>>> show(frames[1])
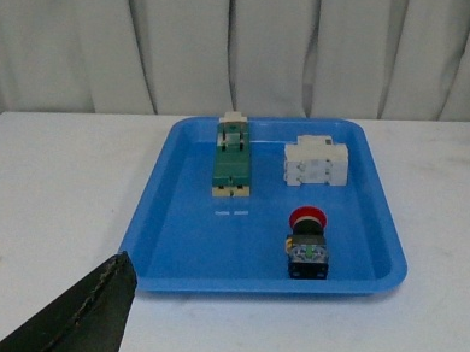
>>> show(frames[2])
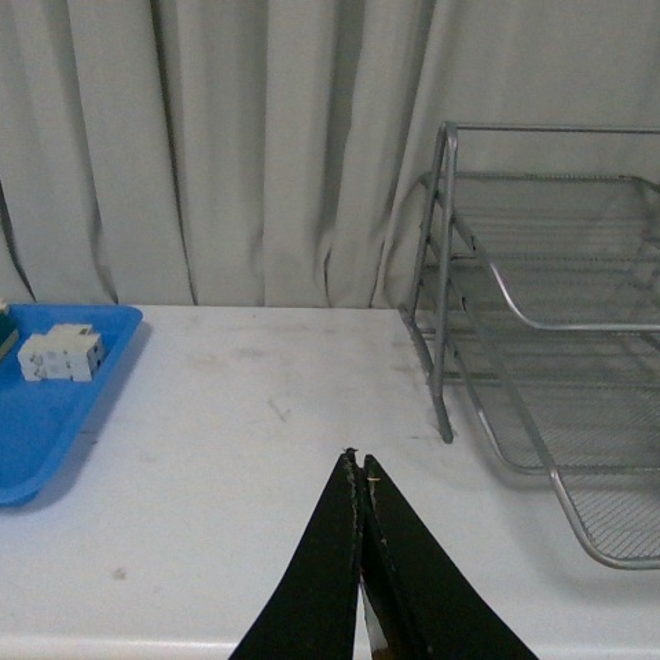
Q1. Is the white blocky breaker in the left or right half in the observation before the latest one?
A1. right

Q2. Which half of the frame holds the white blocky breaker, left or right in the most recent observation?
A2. left

